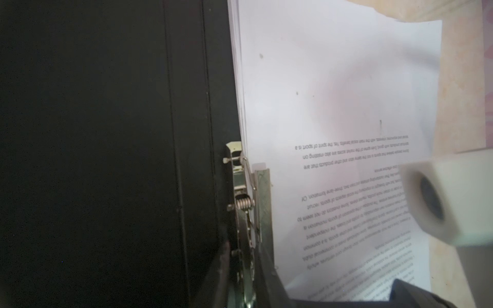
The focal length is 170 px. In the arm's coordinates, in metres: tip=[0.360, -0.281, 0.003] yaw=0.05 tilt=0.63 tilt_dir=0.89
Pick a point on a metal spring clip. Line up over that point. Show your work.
Metal spring clip: pixel (241, 186)
Spot straight below the gripper: (239, 253)
Error right in the picture ≈ -0.001 m
Error up in the picture ≈ 0.035 m
Picture right, in the arm's axes = (cos(yaw), sin(yaw)) = (cos(0.05), sin(0.05)) = (0.999, 0.050)
Picture up, in the arm's axes = (-sin(yaw), cos(yaw)) = (-0.050, 0.999)
Move = error right × picture right + error up × picture up = -0.001 × (0.999, 0.050) + 0.035 × (-0.050, 0.999) = (-0.003, 0.035) m
Target = tip + move = (0.360, -0.281) + (-0.003, 0.035) = (0.357, -0.246) m
Length of the move = √((-0.003)² + 0.035²) = 0.035 m
Lined up already (within 0.02 m)? 0.035 ≥ 0.02, so no
